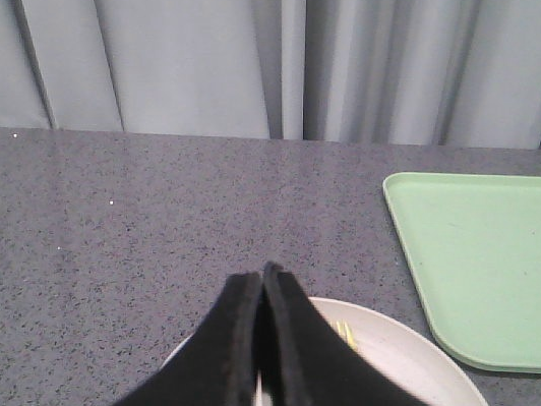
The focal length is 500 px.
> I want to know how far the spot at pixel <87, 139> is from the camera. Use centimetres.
roughly 63.6 centimetres
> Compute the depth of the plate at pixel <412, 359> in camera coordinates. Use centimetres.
roughly 33.5 centimetres
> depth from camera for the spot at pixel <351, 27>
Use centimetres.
roughly 58.5 centimetres
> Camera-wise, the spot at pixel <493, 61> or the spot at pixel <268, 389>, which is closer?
the spot at pixel <268, 389>
